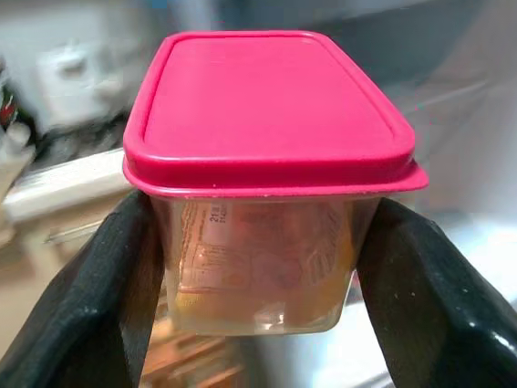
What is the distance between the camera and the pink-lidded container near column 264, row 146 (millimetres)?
73 millimetres
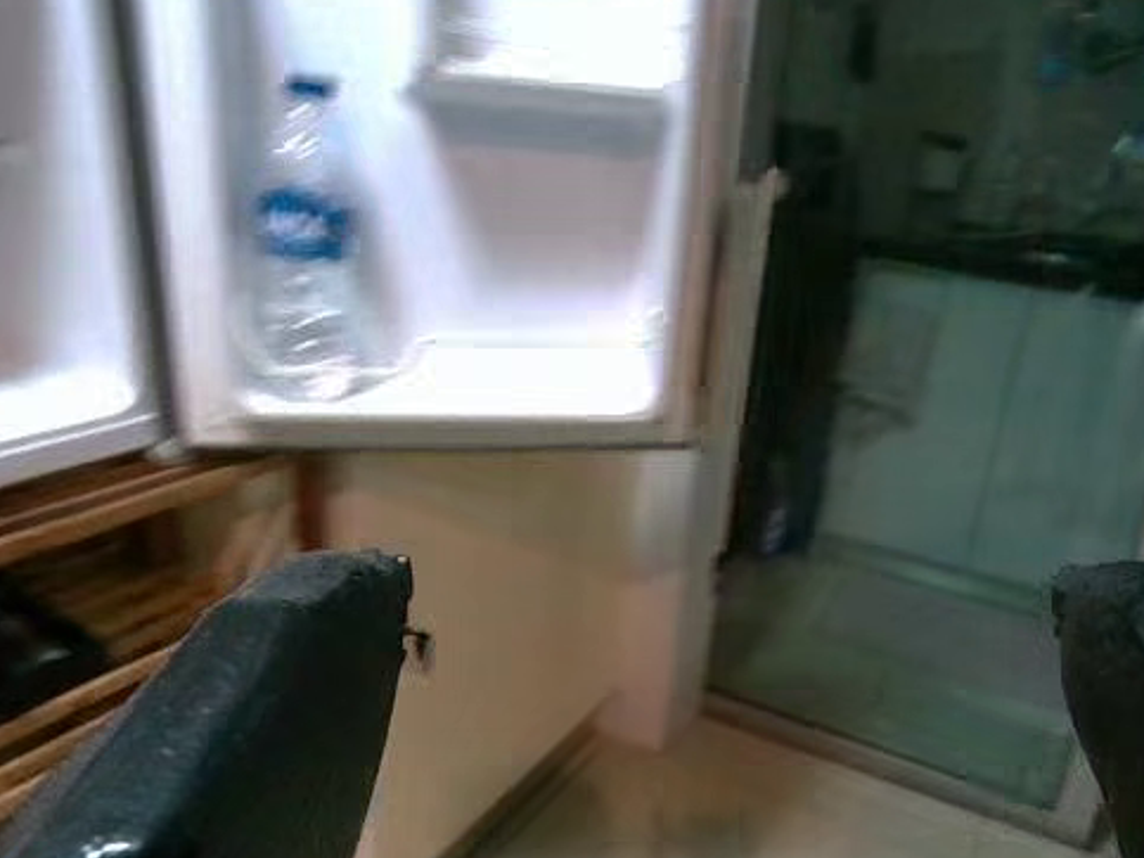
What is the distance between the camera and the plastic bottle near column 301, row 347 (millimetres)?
628 millimetres
